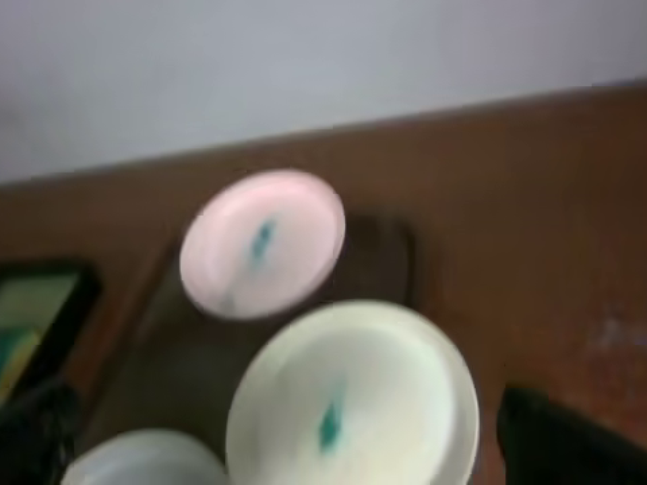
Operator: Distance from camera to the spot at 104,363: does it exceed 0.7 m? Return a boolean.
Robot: False
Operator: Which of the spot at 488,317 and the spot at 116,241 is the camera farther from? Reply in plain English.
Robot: Looks like the spot at 116,241.
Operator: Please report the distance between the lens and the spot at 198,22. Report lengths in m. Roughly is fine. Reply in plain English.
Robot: The spot at 198,22 sits about 0.56 m away.
